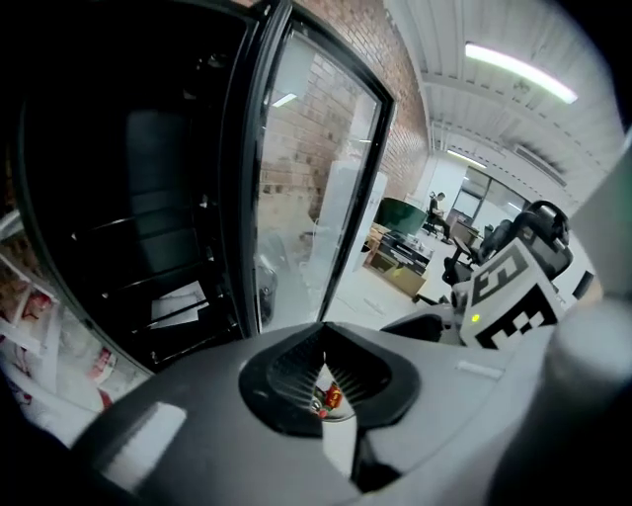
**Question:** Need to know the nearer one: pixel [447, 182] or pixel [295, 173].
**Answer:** Pixel [295, 173].

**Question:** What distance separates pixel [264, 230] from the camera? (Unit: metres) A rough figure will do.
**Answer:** 0.3 m.

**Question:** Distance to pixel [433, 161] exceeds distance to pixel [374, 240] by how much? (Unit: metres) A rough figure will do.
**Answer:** 2.1 m.

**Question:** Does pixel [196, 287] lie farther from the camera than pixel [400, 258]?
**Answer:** No.

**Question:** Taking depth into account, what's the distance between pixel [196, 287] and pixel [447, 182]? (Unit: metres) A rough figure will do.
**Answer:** 5.5 m.

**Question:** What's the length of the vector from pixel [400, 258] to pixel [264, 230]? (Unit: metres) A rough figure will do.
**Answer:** 1.3 m.

